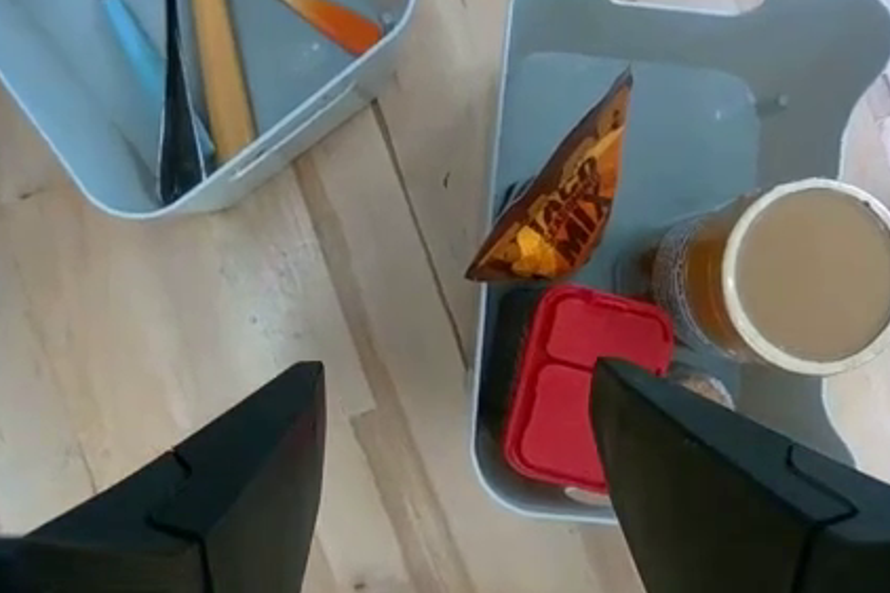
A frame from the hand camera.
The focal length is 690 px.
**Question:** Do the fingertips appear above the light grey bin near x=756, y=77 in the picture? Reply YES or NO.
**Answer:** NO.

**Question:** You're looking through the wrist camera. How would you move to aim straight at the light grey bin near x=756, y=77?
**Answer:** 5.7 in right, 1.3 in up.

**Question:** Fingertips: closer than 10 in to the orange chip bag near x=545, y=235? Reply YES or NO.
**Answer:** YES.

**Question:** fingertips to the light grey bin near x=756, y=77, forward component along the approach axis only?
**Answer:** 8.6 in.

